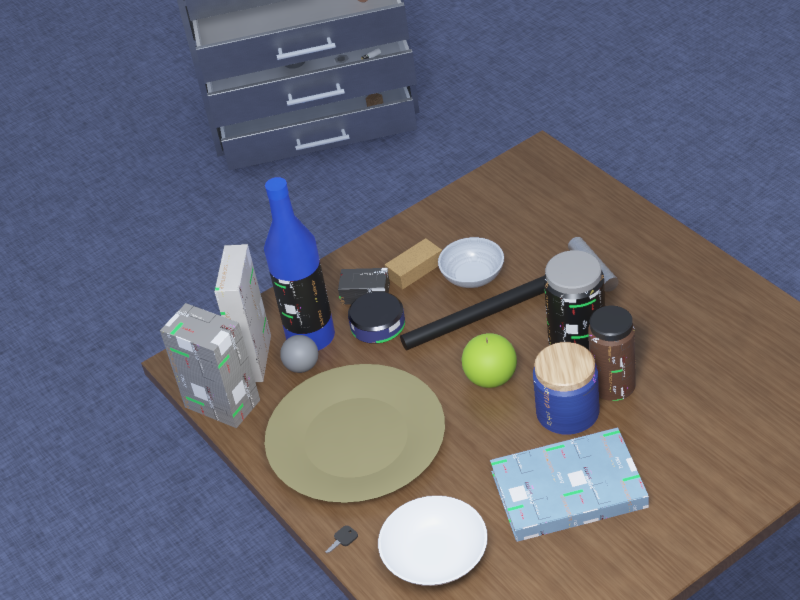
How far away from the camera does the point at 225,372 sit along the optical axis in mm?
2127

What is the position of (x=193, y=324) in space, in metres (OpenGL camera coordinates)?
(-0.291, -0.035, -2.127)

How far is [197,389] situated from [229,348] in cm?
10.4

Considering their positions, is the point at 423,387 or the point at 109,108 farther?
the point at 109,108

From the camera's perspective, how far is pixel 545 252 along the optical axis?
238.8cm

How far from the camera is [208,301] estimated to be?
135.18 inches

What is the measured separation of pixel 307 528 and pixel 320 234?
157.5 centimetres

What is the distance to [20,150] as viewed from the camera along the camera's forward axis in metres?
3.94

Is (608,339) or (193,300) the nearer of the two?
(608,339)

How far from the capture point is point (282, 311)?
224.9 cm

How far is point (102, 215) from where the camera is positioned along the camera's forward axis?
3.70 metres

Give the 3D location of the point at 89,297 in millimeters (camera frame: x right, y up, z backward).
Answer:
(-718, 6, -3492)

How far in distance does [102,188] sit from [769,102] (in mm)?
1667

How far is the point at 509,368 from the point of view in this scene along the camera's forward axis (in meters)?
2.16

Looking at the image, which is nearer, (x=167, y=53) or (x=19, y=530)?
(x=19, y=530)

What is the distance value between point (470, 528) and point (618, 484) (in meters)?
0.21

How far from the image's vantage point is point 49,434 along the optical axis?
3.19m
